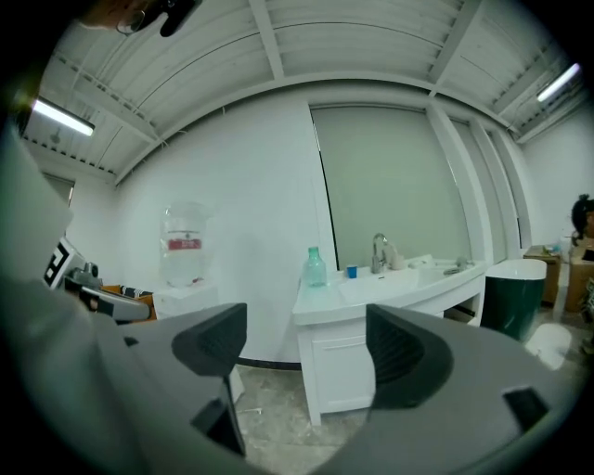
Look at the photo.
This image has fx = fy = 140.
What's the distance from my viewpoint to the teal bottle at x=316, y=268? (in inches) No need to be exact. 31 inches
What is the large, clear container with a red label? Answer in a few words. A water cooler jug
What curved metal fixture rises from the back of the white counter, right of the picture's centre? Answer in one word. Faucet
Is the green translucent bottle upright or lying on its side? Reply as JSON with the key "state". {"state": "upright"}
